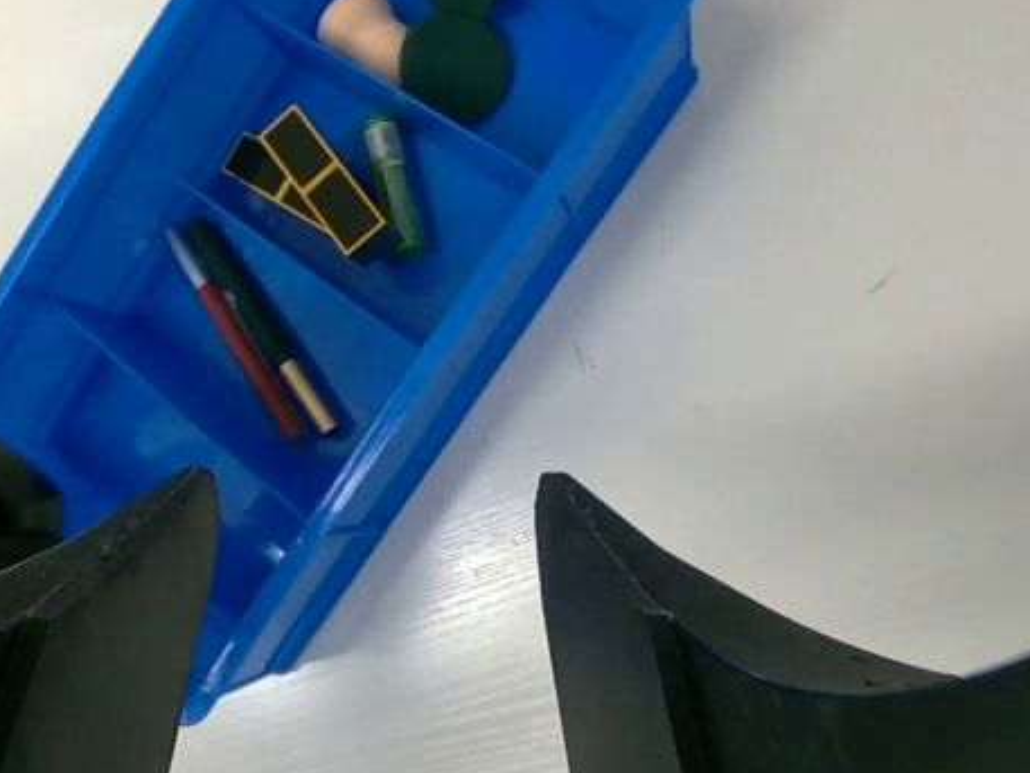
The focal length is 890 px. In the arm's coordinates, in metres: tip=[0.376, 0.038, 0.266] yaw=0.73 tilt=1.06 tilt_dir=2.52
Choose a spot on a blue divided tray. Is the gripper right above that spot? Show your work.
Blue divided tray: pixel (100, 282)
Going straight down, the gripper lands at: (605, 505)
Error right in the picture ≈ -0.234 m
Error up in the picture ≈ 0.106 m
Picture right, in the arm's axes = (cos(yaw), sin(yaw)) = (cos(0.73), sin(0.73)) = (0.745, 0.667)
Picture up, in the arm's axes = (-sin(yaw), cos(yaw)) = (-0.667, 0.745)
Move = error right × picture right + error up × picture up = -0.234 × (0.745, 0.667) + 0.106 × (-0.667, 0.745) = (-0.245, -0.077) m
New position = tip + move = (0.376, 0.038) + (-0.245, -0.077) = (0.131, -0.039) m
Length of the move = √((-0.245)² + (-0.077)²) = 0.257 m
Lined up (within 0.02 m)? 0.257 ≥ 0.02, so no
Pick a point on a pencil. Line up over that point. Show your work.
Pencil: pixel (240, 343)
Going straight down, the gripper lands at: (605, 505)
Error right in the picture ≈ -0.167 m
Error up in the picture ≈ 0.076 m
Picture right, in the arm's axes = (cos(yaw), sin(yaw)) = (cos(0.73), sin(0.73)) = (0.745, 0.667)
Picture up, in the arm's axes = (-sin(yaw), cos(yaw)) = (-0.667, 0.745)
Move = error right × picture right + error up × picture up = -0.167 × (0.745, 0.667) + 0.076 × (-0.667, 0.745) = (-0.175, -0.055) m
New position = tip + move = (0.376, 0.038) + (-0.175, -0.055) = (0.201, -0.017) m
Length of the move = √((-0.175)² + (-0.055)²) = 0.183 m
Already lined up (within 0.02 m)? 0.183 ≥ 0.02, so no
